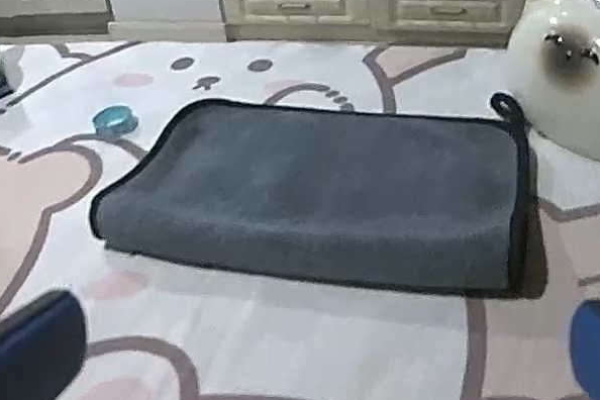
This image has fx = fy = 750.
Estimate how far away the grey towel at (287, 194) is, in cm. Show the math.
Real size ≈ 30.5 cm
Endpoints: (99, 194), (531, 194)
Size in the image = 531 - 99 = 432 px
Depth = focal length · real size / size in the image = 750 · 30.5 / 432 = 53.0 cm
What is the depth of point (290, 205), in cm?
52.6
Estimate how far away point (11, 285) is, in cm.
49.8
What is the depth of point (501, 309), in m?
0.440
